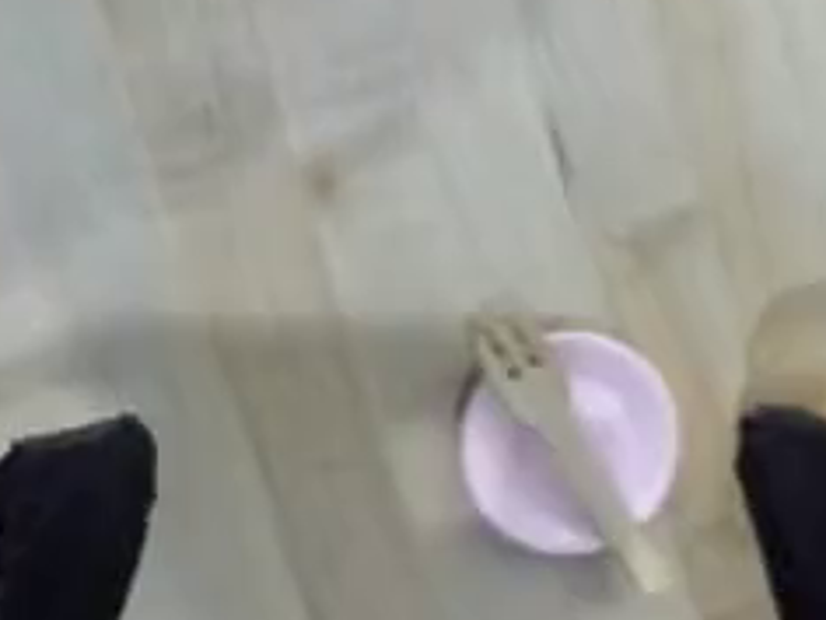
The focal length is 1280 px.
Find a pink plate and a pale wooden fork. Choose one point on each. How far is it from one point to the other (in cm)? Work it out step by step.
Pink plate: pixel (621, 397), depth ≈ 46.0 cm
Pale wooden fork: pixel (519, 366), depth ≈ 44.2 cm
Offset in the image plane ≈ 3.9 cm
Depth offset = 46.0 − 44.2 = 1.8 cm
Distance = √(offset in the image plane² + depth offset²) = √(3.9² + 1.8²) = 4.3 cm
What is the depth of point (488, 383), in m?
0.45
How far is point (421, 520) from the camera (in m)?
0.46
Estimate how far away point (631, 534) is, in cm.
45.3
